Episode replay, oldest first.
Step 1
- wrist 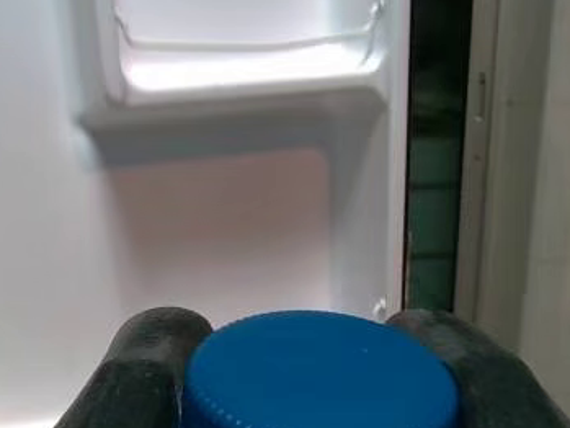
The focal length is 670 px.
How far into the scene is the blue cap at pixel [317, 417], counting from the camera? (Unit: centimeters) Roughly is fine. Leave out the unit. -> 6
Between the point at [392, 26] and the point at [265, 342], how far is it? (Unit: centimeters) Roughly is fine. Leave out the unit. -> 36
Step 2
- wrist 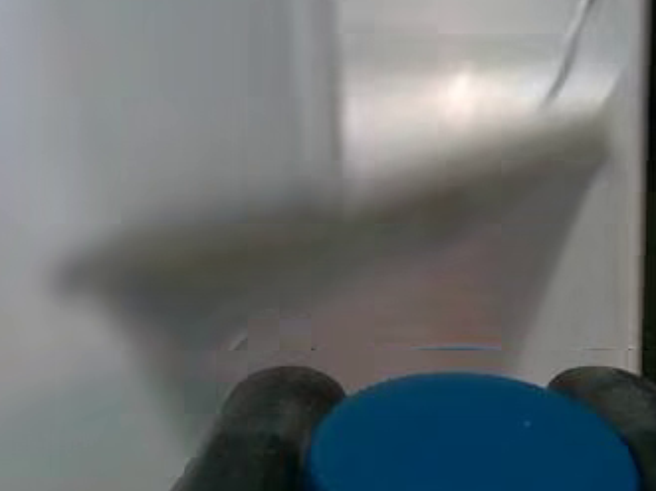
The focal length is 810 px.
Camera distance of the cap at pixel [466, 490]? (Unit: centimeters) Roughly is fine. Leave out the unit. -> 6
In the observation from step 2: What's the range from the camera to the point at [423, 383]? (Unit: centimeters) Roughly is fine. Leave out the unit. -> 8
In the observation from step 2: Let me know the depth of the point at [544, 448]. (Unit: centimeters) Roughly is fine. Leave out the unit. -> 7
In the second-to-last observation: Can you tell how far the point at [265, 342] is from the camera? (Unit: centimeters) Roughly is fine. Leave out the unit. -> 8
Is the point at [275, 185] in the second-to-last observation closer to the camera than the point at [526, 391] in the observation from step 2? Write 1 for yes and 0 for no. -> 0
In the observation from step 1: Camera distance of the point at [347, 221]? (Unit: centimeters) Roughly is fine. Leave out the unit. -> 47
